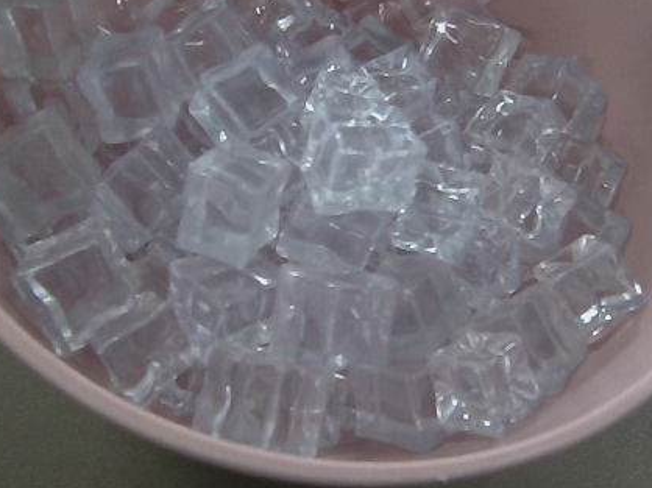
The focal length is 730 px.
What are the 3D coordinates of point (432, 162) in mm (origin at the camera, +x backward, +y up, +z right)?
(-201, 23, 30)

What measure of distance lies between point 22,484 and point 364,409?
0.337 ft

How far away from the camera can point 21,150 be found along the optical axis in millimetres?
174

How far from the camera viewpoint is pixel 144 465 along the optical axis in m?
0.213

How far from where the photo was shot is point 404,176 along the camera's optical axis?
0.194 meters

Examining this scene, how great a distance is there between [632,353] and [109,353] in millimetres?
118

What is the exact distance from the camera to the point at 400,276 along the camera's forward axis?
7.40 inches

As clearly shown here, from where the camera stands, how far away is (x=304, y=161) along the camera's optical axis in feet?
0.644

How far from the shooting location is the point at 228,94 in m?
0.203

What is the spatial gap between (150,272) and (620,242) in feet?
0.417

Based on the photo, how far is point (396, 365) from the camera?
0.600 feet

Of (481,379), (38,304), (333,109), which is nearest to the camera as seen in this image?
(38,304)

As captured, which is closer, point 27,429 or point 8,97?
point 8,97

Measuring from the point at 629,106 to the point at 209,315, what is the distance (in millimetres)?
139

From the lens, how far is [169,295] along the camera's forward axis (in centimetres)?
17.8

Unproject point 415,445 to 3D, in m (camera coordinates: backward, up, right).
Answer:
(-0.170, -0.046, 0.021)

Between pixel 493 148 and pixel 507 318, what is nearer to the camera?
pixel 507 318

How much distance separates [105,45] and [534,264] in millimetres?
132

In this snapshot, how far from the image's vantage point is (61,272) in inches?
6.47

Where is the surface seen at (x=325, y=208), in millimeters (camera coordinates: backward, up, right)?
(-191, 9, 0)

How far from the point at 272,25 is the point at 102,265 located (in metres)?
0.098

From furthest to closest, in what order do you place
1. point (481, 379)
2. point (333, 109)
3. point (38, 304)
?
point (333, 109) > point (481, 379) > point (38, 304)

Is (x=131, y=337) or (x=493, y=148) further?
(x=493, y=148)
